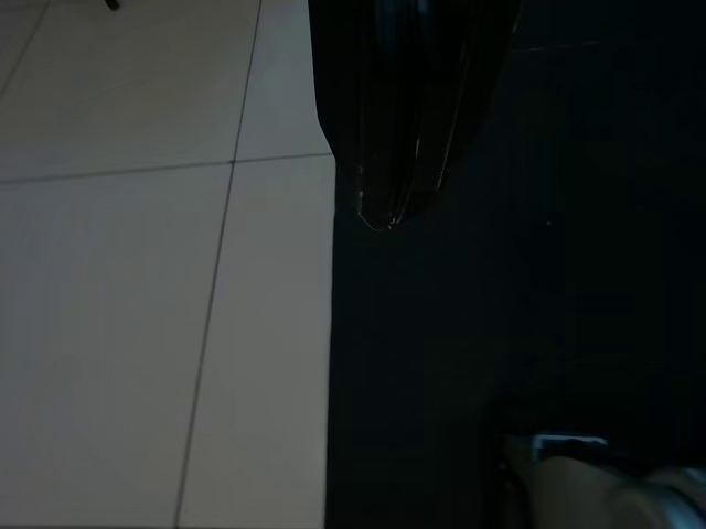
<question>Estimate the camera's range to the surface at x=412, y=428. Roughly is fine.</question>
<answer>538 mm</answer>
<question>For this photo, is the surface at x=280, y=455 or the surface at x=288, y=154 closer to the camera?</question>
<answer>the surface at x=280, y=455</answer>
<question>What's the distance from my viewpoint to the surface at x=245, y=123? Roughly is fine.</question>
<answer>814 mm</answer>
